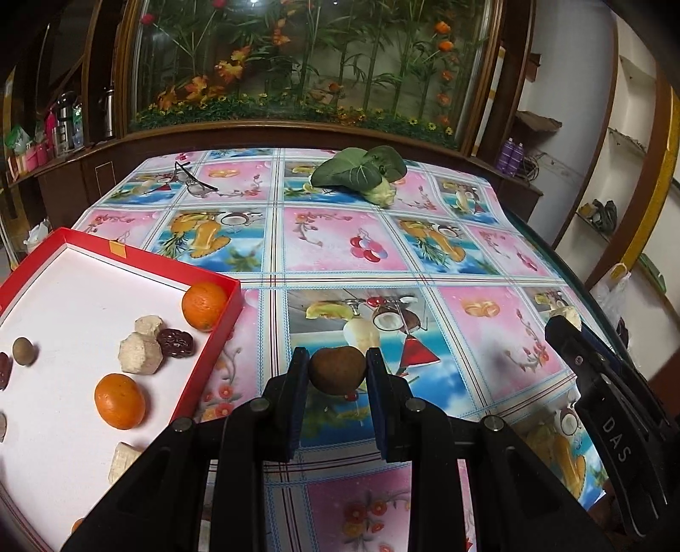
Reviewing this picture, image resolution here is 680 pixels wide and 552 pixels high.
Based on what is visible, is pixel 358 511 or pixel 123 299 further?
pixel 123 299

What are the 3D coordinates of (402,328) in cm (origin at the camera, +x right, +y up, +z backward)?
(5.0, -3.2, -19.4)

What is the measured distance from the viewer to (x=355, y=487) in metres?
0.107

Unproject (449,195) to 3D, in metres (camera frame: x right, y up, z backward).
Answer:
(0.208, 0.170, -0.435)

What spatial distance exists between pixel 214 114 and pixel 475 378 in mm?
1237

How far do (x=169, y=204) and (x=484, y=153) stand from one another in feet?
5.171

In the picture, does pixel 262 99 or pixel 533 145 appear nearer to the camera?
pixel 262 99

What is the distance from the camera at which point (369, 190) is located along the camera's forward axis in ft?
1.113

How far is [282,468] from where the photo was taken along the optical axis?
110mm

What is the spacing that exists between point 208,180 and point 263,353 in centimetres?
31.3

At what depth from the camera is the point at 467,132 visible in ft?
3.473

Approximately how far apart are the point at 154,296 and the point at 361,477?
0.187 meters

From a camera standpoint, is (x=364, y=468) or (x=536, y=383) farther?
(x=536, y=383)

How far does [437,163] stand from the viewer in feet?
3.706

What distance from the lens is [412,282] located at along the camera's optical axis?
0.237 meters

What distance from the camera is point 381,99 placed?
0.986 meters

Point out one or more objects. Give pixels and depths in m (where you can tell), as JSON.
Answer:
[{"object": "round brown fruit", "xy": [337, 370], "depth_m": 0.102}, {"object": "small brown ball", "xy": [23, 351]}, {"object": "leafy green vegetable", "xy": [361, 174], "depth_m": 0.334}, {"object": "red tray", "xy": [212, 339], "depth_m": 0.133}]

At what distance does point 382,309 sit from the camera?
206mm
